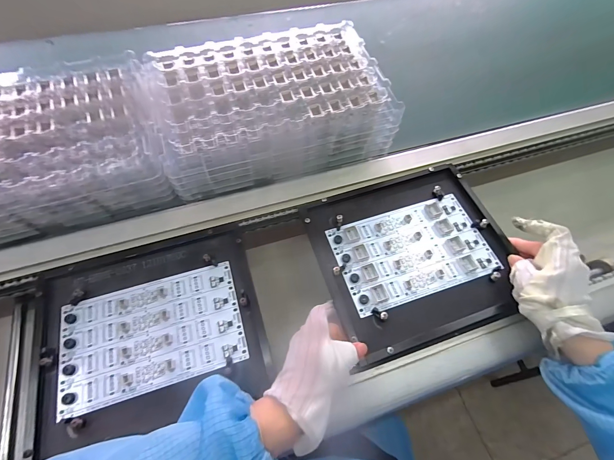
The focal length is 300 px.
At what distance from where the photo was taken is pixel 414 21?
0.676 m

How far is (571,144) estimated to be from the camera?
0.582 meters

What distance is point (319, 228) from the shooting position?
42.8 cm

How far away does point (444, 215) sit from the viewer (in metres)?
0.437

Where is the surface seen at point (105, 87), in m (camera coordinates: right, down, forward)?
(-0.280, -0.198, 0.414)

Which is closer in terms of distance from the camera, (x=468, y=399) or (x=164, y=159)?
(x=164, y=159)

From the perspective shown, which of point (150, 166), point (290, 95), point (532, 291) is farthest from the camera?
point (290, 95)

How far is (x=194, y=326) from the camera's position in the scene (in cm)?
37.0

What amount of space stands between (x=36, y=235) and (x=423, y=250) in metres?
0.532

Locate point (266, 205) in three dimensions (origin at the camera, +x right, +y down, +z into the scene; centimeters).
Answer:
(-6.1, -3.7, 45.5)

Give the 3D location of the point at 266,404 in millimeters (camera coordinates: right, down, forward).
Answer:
(-35, 152, 260)

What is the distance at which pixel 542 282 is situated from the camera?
33.1 cm

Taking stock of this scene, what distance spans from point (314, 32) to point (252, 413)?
0.531m

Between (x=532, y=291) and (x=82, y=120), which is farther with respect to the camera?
(x=82, y=120)

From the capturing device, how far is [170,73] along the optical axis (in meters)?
0.433

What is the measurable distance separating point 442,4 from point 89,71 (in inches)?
29.50

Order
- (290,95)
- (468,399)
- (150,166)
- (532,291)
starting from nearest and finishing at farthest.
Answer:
(532,291) < (150,166) < (290,95) < (468,399)

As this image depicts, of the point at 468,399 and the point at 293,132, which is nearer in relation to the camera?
the point at 293,132

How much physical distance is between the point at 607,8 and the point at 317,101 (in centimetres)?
106.0

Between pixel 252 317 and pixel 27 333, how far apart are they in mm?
335

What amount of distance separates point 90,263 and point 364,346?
369 mm

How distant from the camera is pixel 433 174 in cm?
47.5

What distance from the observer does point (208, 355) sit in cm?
35.5
